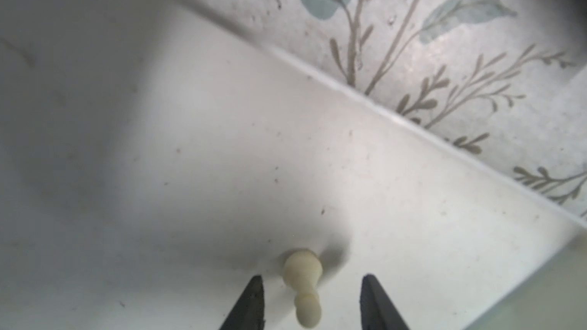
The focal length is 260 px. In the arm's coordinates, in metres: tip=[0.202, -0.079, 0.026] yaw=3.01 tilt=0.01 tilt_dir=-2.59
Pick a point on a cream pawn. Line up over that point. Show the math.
Cream pawn: pixel (301, 289)
Where the gripper would land: (309, 292)
Offset right in the image: about -0.002 m
Offset up in the image: about 0.003 m
Image right, in the arm's axes = (cos(yaw), sin(yaw)) = (cos(3.01), sin(3.01)) = (-0.991, 0.131)
Image up, in the arm's axes = (-sin(yaw), cos(yaw)) = (-0.131, -0.991)
Move = offset right * image right + offset up * image up = -0.002 * (-0.991, 0.131) + 0.003 * (-0.131, -0.991) = (0.002, -0.003) m
Target = tip + move = (0.202, -0.079) + (0.002, -0.003) = (0.204, -0.082) m
Length of the move = sqrt(0.002^2 + (-0.003)^2) = 0.004 m
Already lined up (within 0.02 m)? 0.004 < 0.02, so yes
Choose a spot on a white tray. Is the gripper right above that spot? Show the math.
White tray: pixel (142, 151)
Where the gripper would land: (309, 292)
Offset right in the image: about -0.054 m
Offset up in the image: about 0.047 m
Image right, in the arm's axes = (cos(yaw), sin(yaw)) = (cos(3.01), sin(3.01)) = (-0.991, 0.131)
Image up, in the arm's axes = (-sin(yaw), cos(yaw)) = (-0.131, -0.991)
Move = offset right * image right + offset up * image up = -0.054 * (-0.991, 0.131) + 0.047 * (-0.131, -0.991) = (0.047, -0.054) m
Target = tip + move = (0.202, -0.079) + (0.047, -0.054) = (0.249, -0.133) m
Length of the move = sqrt(0.047^2 + (-0.054)^2) = 0.072 m
Lined up (within 0.02 m)? 0.072 >= 0.02, so no
